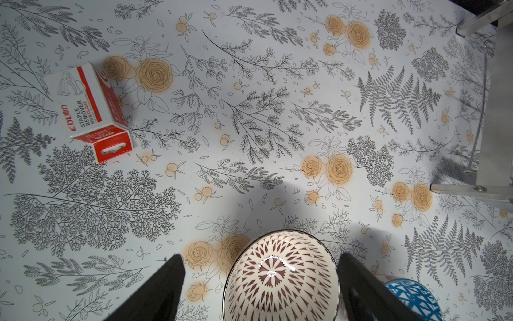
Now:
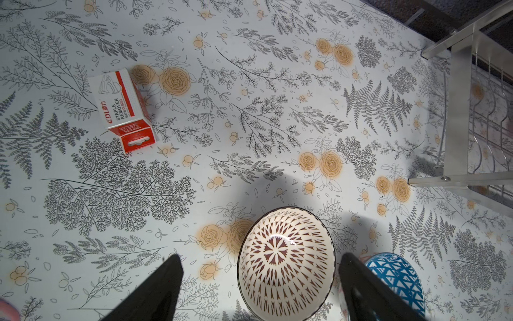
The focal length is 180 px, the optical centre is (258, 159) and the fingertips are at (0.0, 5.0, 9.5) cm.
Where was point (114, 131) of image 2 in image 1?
[82, 139]
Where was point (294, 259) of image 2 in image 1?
[293, 280]
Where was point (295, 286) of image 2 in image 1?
[293, 313]
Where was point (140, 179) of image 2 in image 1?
[117, 192]
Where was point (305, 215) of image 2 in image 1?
[305, 237]
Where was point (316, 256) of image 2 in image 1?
[318, 281]
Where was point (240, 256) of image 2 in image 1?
[229, 279]
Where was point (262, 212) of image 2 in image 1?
[258, 226]
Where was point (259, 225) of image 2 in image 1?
[253, 245]
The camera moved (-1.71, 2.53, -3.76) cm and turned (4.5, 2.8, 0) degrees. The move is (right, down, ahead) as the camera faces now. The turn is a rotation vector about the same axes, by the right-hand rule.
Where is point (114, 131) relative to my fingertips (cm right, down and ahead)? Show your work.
Same point in image 1: (82, 139)
Lens distortion: small
Without the rotation = (82, 139) rotated by (-4.5, -2.8, 0) degrees = (65, 153)
Shift in x = 65 - 114 = -49 px
Pixels from centre = 65 - 258 = -193 px
Depth = (focal length × move right - pixels from centre × move ahead) / shift = (180 × (-1.71) - (-193) × (-3.76)) / (-49) = (-307.8 - 725.68) / (-49) = -1033.48 / (-49) = 21.1 cm
Right of the camera ≈ -17.0 cm
Down from the camera ≈ -3.0 cm
From the fingertips = (right, down, depth) - fingertips = (-17.0, -3.0, 21.1) - (0.0, 5.0, 9.5) = (-17.0, -8.0, 11.6) cm
Is that point where the fingertips would close? no
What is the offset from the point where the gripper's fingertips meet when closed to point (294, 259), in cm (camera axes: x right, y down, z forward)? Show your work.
Same point in image 1: (293, 280)
Lens distortion: small
Without the rotation = (293, 280) rotated by (-4.5, -2.8, 0) degrees = (286, 301)
Shift in y = 301 - 259 = 42 px
Pixels from centre = 301 - 159 = 142 px
Depth = (focal length × move down - pixels from centre × move ahead) / shift = (180 × 2.53 - 142 × (-3.76)) / 42 = (455.4 - (-533.92)) / 42 = 989.32 / 42 = 23.6 cm
Right of the camera ≈ 4.7 cm
Down from the camera ≈ 12.3 cm
From the fingertips = (right, down, depth) - fingertips = (4.7, 12.3, 23.6) - (0.0, 5.0, 9.5) = (4.7, 7.3, 14.1) cm
Is that point where the fingertips would close? no
